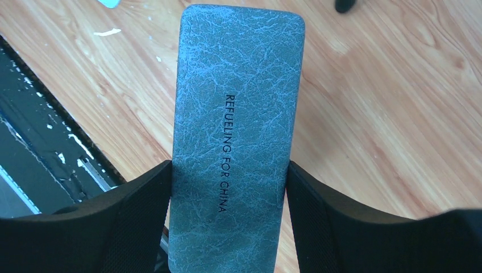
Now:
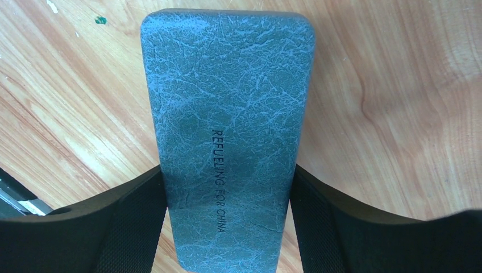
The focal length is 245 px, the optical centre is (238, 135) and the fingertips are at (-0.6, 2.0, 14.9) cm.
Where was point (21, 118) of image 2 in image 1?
[130, 121]
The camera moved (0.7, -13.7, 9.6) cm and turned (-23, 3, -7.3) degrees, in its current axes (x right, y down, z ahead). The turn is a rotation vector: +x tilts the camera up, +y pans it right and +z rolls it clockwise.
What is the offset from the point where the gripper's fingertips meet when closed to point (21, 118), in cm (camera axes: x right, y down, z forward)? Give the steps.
Same point in image 1: (130, 121)
Lens distortion: small
With the camera's turn undone = (130, 121) rotated by (23, -3, 7.3) degrees = (109, -5)
Parallax in y = -5 - 118 = -123 px
Pixels from centre = -5 - 135 = -140 px
Depth = (focal length * move down - pixels from centre * move ahead) / parallax = (245 * (-13.7) - (-140) * 9.6) / (-123) = (-3356.5 - (-1344)) / (-123) = -2012.5 / (-123) = 16.4 cm
Right of the camera: about -14.7 cm
Down from the camera: about -1.1 cm
Offset = (right, down, depth) - fingertips = (-14.7, -1.1, 16.4) - (-0.6, 2.0, 14.9) = (-14.1, -3.1, 1.5) cm
Between the fingers? no
